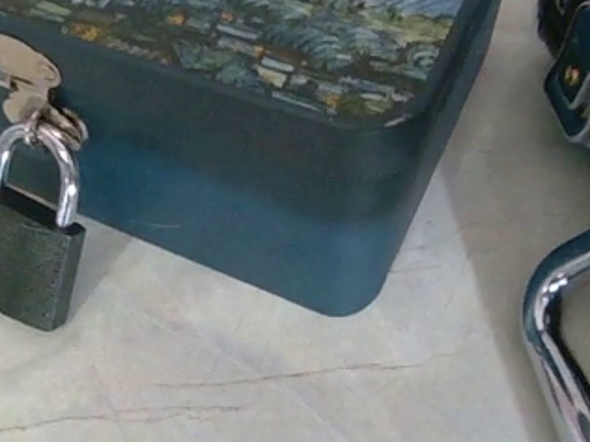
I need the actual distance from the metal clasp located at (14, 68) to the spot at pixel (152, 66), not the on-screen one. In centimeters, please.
around 4 centimeters
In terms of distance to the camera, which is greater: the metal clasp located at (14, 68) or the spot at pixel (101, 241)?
the spot at pixel (101, 241)
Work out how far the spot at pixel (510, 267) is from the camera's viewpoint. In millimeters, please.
around 202 millimeters
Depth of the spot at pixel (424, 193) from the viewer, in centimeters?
around 21 centimeters
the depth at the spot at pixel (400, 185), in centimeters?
around 15 centimeters
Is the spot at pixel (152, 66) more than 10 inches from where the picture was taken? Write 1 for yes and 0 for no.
0
